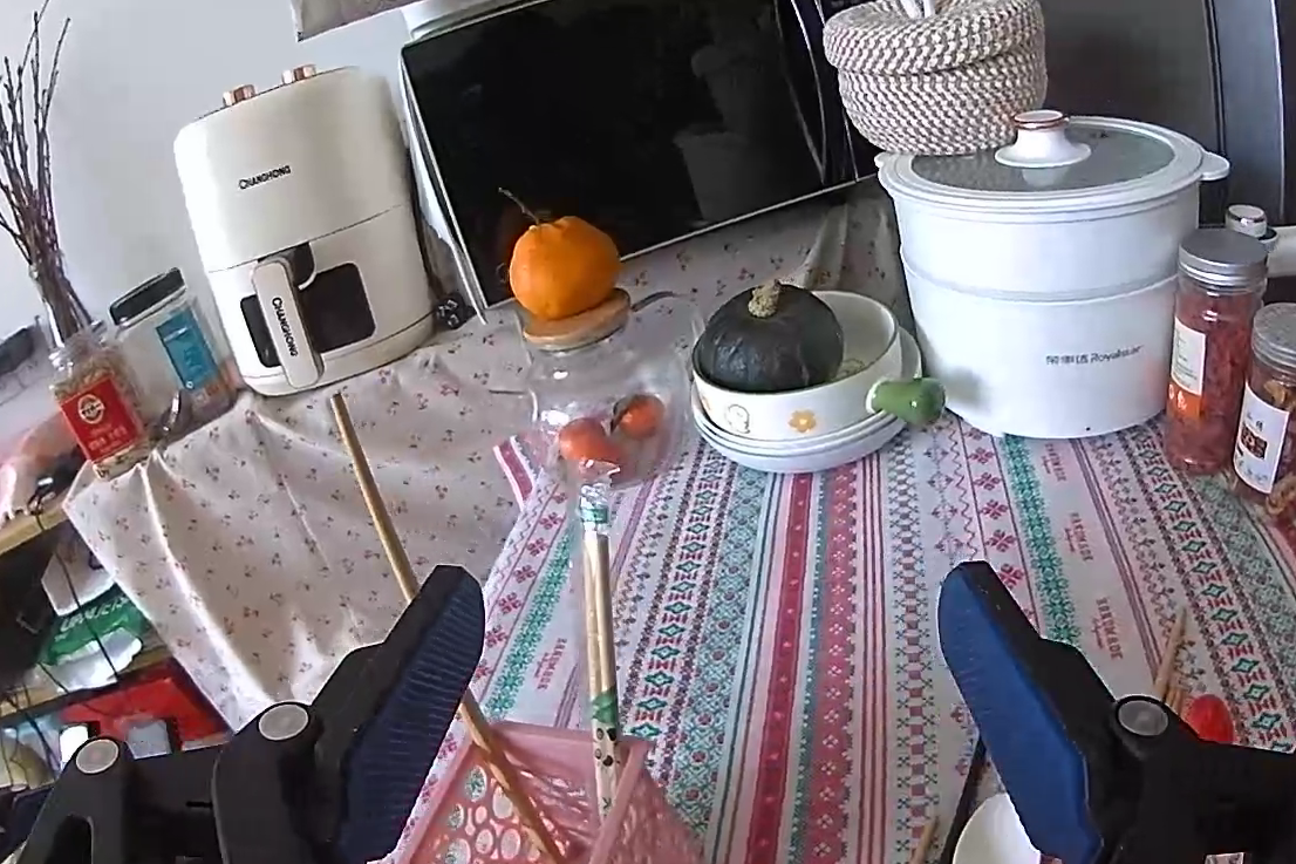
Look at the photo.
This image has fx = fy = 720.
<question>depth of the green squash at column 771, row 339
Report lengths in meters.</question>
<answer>0.476 m</answer>
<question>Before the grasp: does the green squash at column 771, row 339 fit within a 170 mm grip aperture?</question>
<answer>Yes</answer>
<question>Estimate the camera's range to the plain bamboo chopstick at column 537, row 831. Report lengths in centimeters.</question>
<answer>24.7 cm</answer>
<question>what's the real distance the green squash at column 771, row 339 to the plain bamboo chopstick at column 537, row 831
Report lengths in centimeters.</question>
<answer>33.0 cm</answer>
